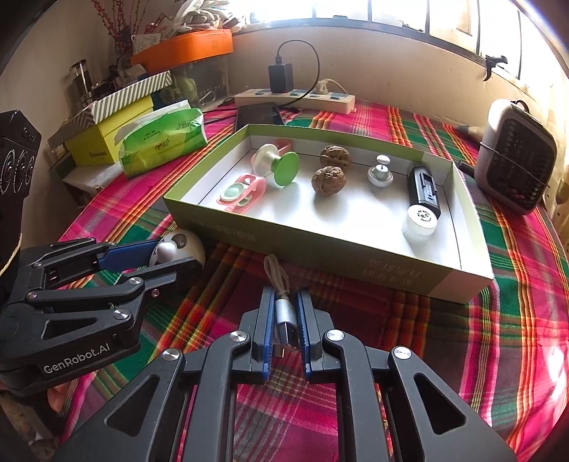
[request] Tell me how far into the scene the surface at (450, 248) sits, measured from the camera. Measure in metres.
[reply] Approx. 0.143 m
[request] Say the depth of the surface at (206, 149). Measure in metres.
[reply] Approx. 0.279 m
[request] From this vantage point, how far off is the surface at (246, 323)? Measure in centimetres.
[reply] Approx. 9.1 cm
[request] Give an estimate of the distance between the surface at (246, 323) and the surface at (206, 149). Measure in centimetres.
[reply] Approx. 26.6 cm
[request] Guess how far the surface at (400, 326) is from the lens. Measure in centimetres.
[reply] Approx. 11.4 cm
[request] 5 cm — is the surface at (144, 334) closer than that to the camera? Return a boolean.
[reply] False
